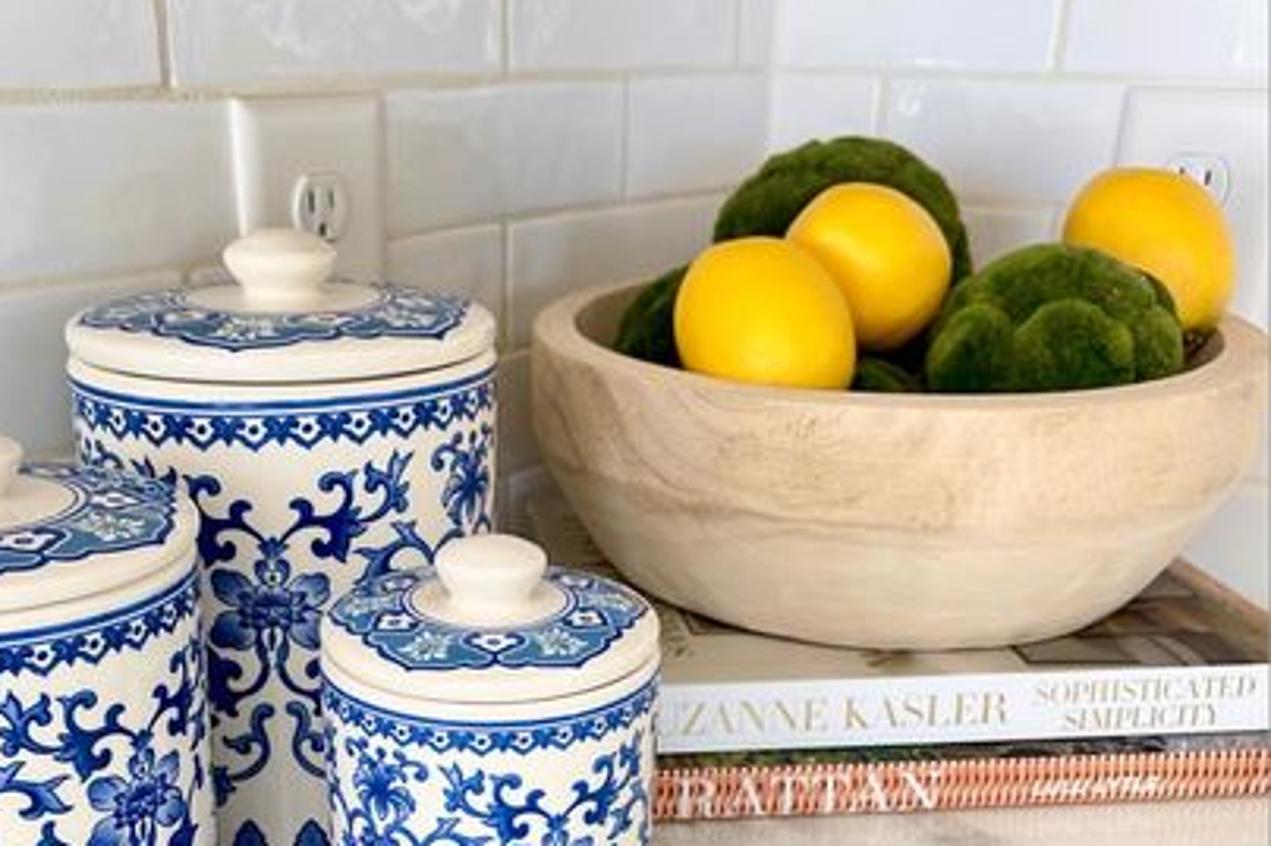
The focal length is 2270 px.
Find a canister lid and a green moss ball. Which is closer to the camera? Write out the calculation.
Canister lid: pixel (281, 322), depth: about 80.9 cm
Green moss ball: pixel (1052, 325), depth: about 91.7 cm
Compare the depths: 80.9 < 91.7
Answer: canister lid
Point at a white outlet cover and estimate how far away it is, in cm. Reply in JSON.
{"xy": [313, 152], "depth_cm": 98.7}
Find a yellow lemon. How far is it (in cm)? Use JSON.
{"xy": [766, 319], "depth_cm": 91.5}
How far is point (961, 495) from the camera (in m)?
0.891
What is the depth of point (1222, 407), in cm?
90.6
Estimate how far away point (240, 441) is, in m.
0.787
